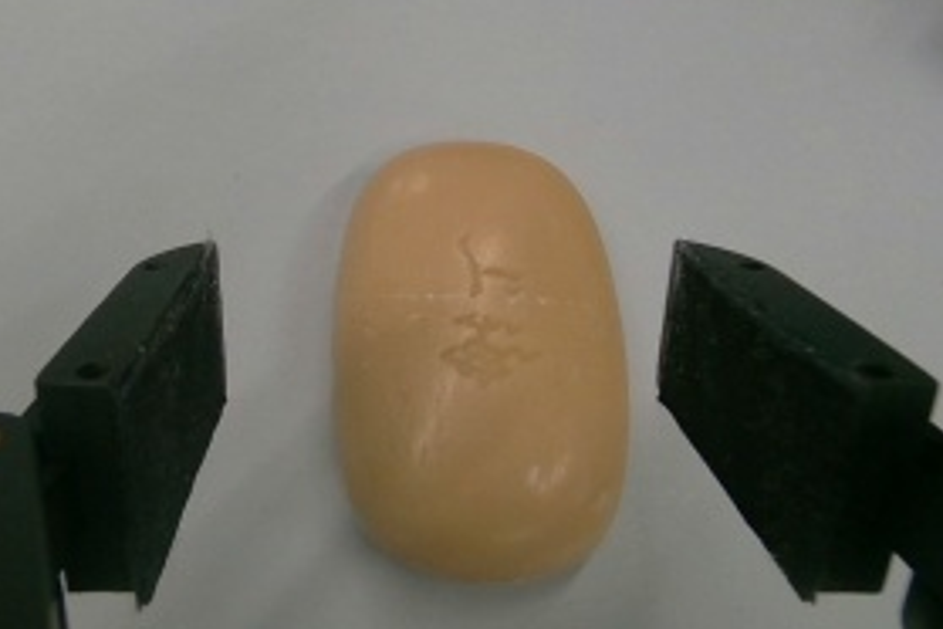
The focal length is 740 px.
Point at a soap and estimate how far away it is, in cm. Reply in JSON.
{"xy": [481, 390], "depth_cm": 13.6}
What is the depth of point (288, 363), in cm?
16.0
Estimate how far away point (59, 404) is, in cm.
6.7
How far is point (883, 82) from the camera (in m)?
0.20
